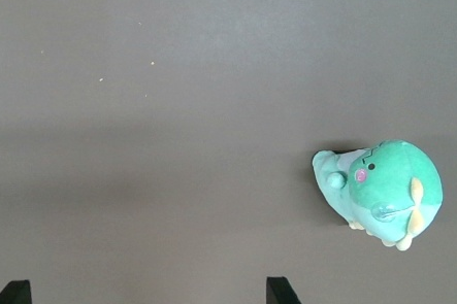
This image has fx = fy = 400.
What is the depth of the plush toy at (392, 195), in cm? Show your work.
Actual span ≈ 13.1 cm
Opposite edges: (349, 152), (425, 228)
Span in the image = √((425 - 349)² + (228 - 152)²) = 107 px
Distance from the camera = focal length · actual span / span in the image = 400 · 13.1 / 107 = 49.0 cm
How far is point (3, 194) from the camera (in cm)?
64.6
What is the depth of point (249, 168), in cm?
63.0
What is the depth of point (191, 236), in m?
0.65
